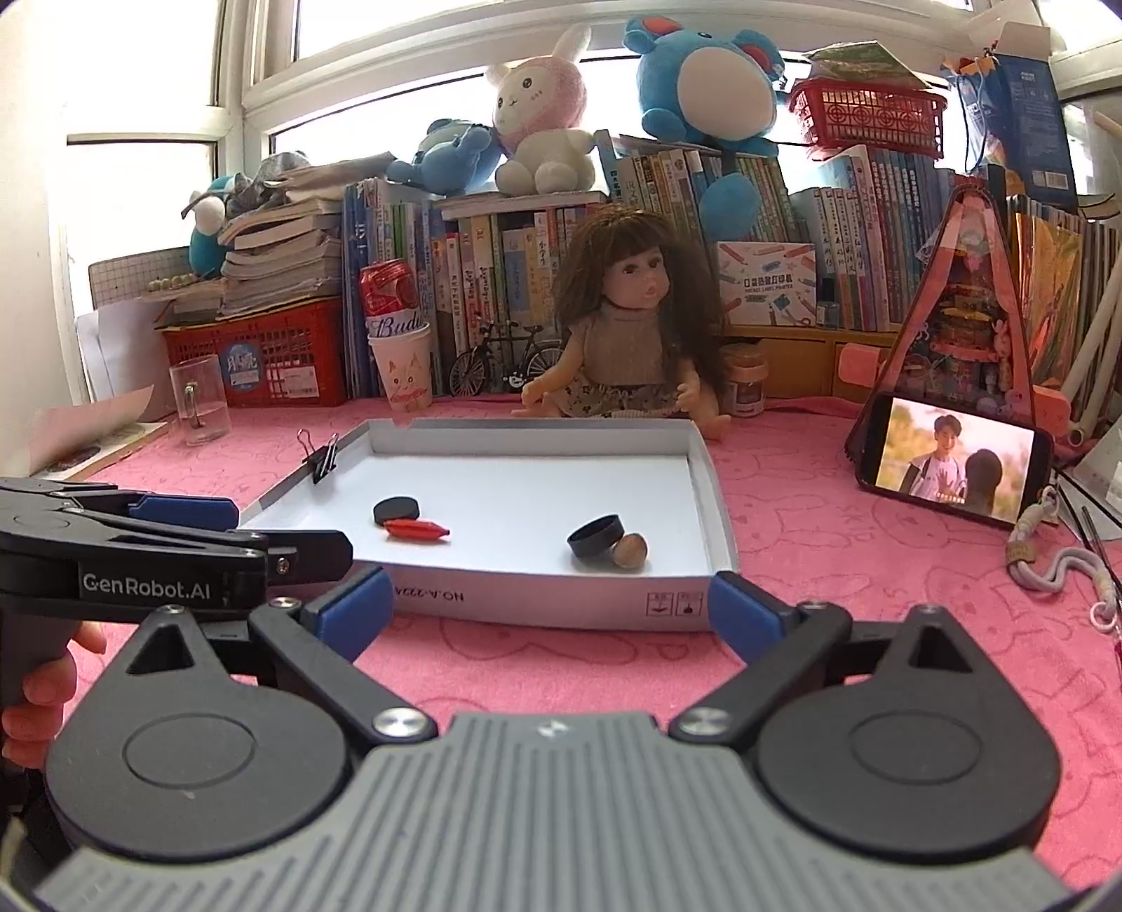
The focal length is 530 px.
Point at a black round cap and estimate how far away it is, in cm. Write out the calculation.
Position in the image: (602, 533)
Endpoints: (571, 550), (622, 524)
Size in the image = √((622 − 571)² + (550 − 524)²) = 57 px
True size ≈ 3.3 cm
Depth = focal length × true size / size in the image = 530 × 3.3 / 57 = 30.7 cm
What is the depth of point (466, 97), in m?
0.722
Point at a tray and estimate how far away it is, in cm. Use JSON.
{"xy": [508, 485], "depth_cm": 40.7}
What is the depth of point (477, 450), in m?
0.467
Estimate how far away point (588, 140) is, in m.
0.592
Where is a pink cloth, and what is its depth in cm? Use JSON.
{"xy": [808, 533], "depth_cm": 31.8}
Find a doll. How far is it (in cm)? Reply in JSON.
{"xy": [640, 315], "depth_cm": 50.9}
